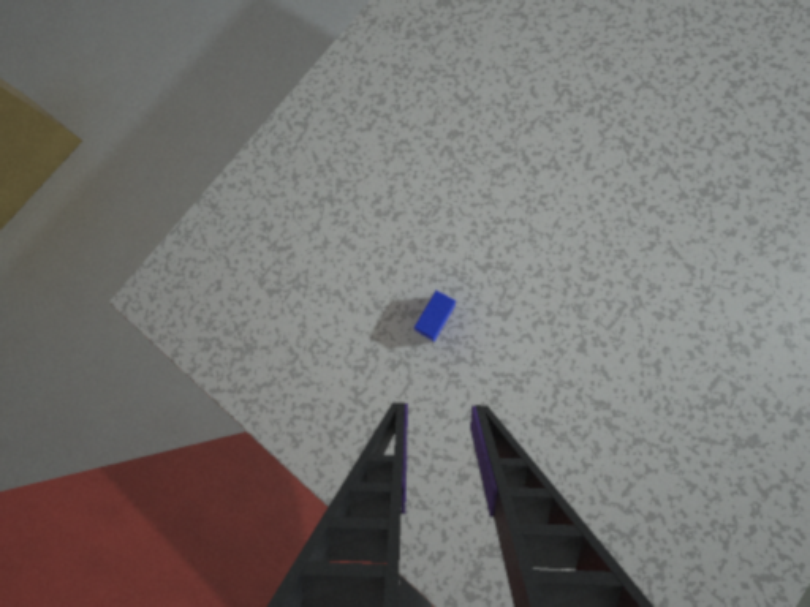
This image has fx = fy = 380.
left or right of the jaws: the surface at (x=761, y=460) right
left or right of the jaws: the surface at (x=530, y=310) right
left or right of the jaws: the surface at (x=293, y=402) left
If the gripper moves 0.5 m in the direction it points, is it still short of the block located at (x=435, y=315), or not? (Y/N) N
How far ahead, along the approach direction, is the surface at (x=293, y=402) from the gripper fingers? 0.239 m
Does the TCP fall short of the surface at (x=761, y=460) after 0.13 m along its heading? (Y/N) Y
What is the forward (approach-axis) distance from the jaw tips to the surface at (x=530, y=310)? 0.268 m
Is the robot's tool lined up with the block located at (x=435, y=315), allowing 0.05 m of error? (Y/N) N
